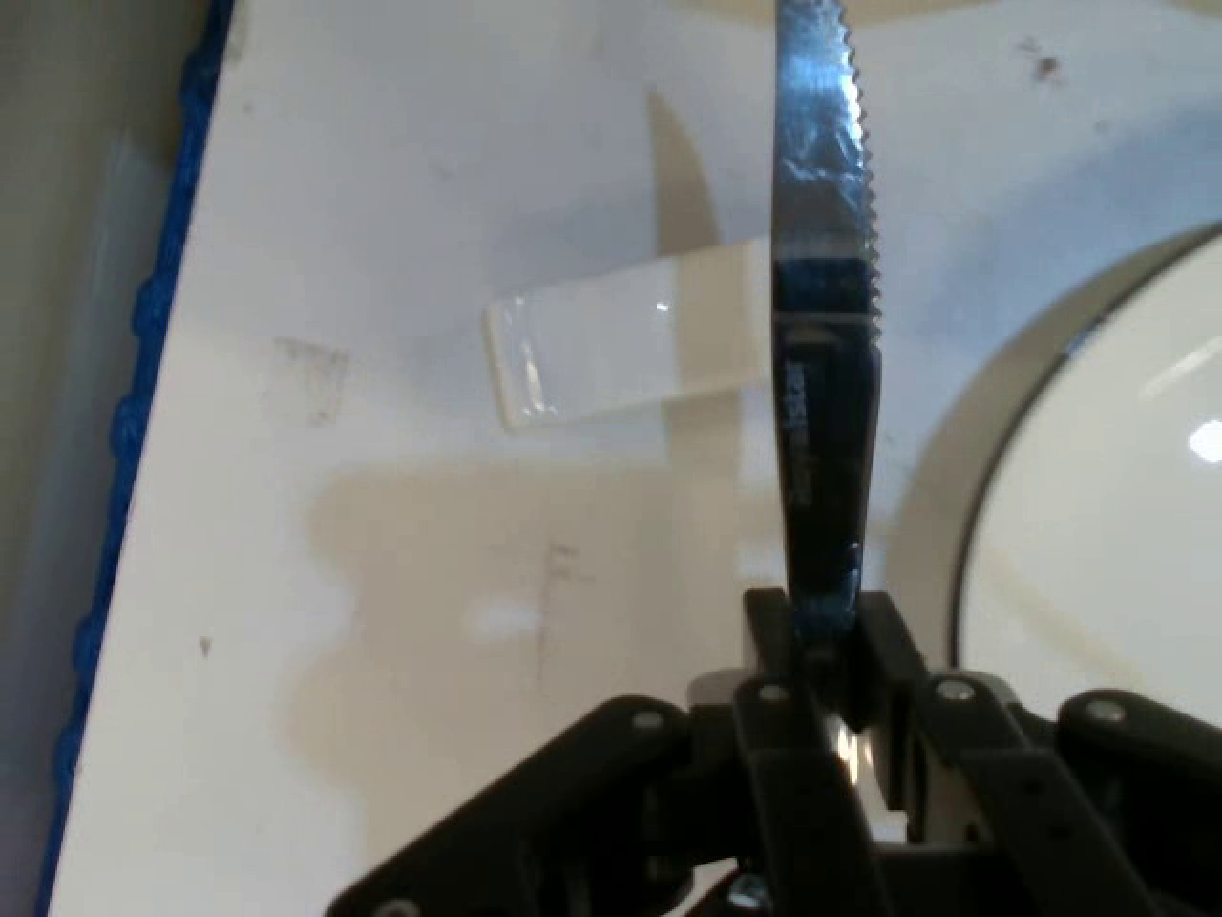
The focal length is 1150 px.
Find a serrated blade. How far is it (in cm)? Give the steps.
Position in the image: (825, 354)
Edge pixels: (775, 318), (874, 317)
Size in the image = sqrt((874 - 775)**2 + (318 - 317)**2) = 99 px
Actual size ~ 1.3 cm
Distance = focal length * actual size / size in the image = 1150 * 1.3 / 99 = 15.1 cm
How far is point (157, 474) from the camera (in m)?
0.282
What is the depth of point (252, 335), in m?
0.277
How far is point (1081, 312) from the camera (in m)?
0.251
